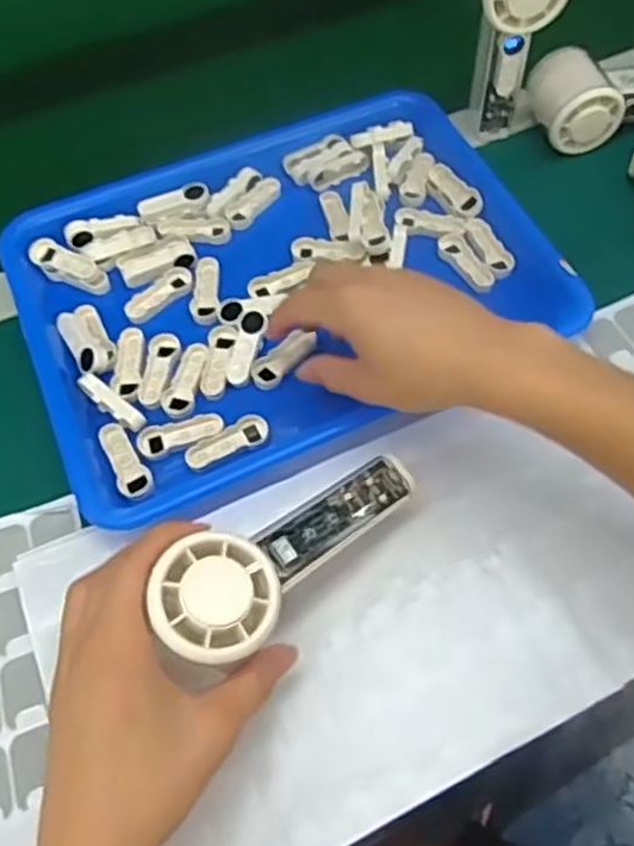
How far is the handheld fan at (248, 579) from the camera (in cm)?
36.6
